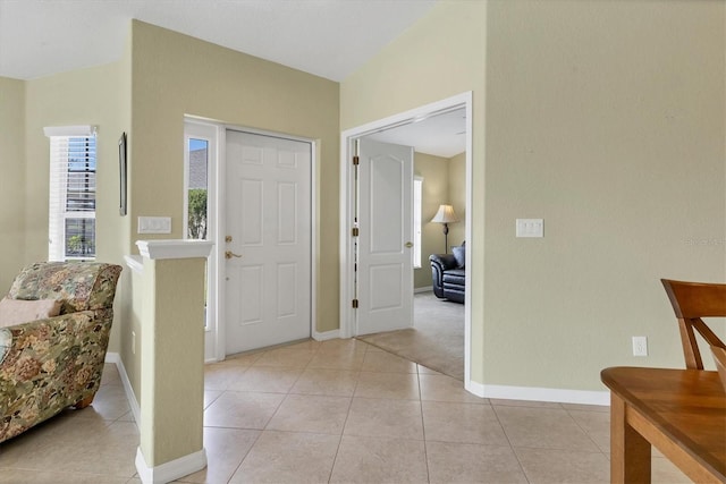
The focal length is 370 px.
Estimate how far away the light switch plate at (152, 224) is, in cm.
276.6
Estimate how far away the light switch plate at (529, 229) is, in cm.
245.3
